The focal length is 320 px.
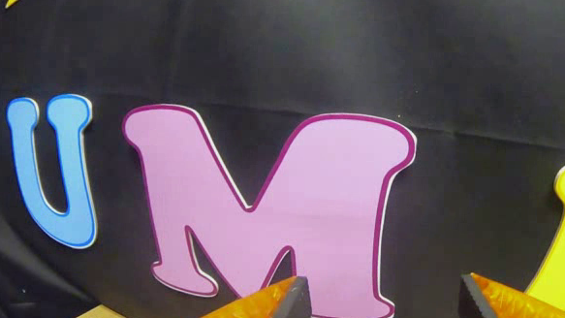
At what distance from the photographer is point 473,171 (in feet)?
0.868

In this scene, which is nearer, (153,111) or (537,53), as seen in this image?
(537,53)

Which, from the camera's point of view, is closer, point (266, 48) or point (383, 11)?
point (383, 11)

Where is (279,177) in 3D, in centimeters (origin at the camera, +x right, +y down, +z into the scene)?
(-0.3, 2.2, 32.4)

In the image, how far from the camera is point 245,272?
37.4 cm

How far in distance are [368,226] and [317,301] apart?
143 mm

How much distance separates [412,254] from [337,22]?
290 mm

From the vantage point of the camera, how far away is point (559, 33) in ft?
0.663

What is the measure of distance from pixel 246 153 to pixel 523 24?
0.333 m

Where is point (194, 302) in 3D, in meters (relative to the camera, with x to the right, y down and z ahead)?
(-0.159, 0.250, 0.433)

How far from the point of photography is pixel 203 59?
32.7 cm

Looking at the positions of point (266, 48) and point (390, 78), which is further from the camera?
point (266, 48)

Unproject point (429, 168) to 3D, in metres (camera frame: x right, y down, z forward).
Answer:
(0.142, 0.011, 0.278)

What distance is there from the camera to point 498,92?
0.241 m

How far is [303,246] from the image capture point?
0.338 meters

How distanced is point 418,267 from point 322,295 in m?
0.126

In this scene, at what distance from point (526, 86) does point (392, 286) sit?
298 mm

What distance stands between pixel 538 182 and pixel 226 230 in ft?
1.180

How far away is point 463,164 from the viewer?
10.49 inches

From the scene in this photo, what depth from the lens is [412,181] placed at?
0.286 metres

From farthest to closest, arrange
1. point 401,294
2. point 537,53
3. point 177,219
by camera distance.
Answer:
point 177,219, point 401,294, point 537,53

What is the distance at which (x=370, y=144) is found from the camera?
0.950 feet

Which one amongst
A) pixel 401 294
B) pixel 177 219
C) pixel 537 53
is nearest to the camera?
pixel 537 53
